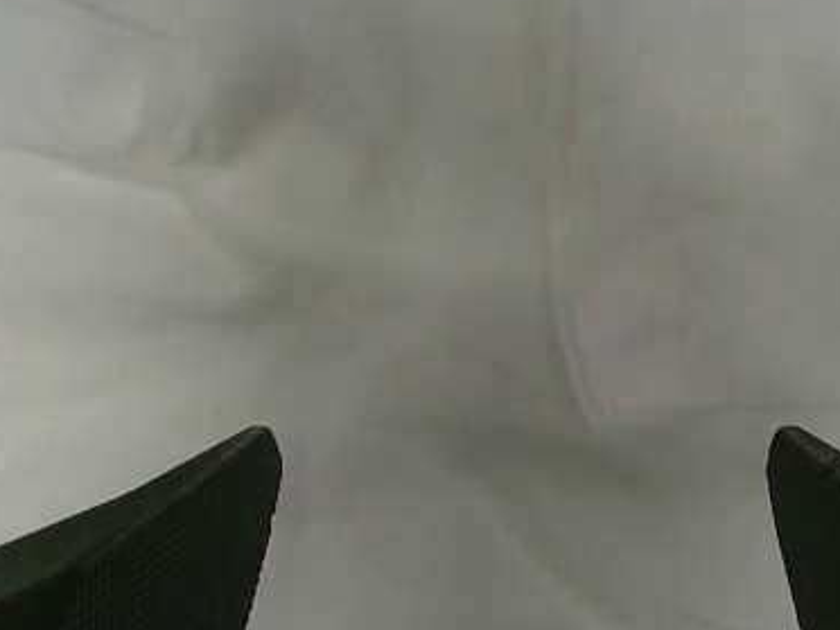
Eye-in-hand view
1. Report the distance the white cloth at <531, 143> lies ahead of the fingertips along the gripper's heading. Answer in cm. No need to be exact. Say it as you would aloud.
five centimetres
